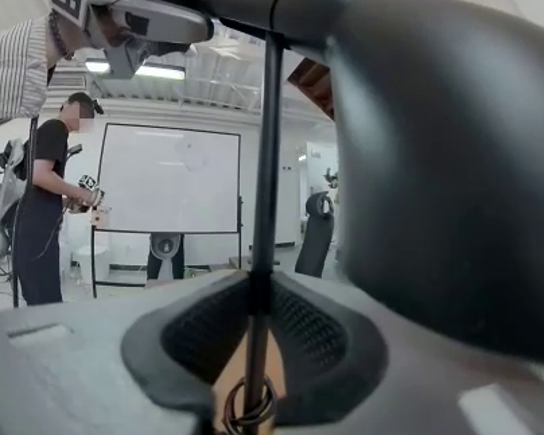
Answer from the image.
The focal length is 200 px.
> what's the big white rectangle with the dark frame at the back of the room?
It's a whiteboard on a stand.
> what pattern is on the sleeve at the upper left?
It has thin dark stripes on a light background.
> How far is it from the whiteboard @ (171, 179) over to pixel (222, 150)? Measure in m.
0.53 metres
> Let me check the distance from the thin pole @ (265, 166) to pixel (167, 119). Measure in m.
3.67 metres
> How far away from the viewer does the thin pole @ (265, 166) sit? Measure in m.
0.10 metres
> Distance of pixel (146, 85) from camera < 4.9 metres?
yes
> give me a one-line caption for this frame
Wrist-camera view of black gripper fingers around a dark rod, with a person in dark clothes standing in a bright workspace.
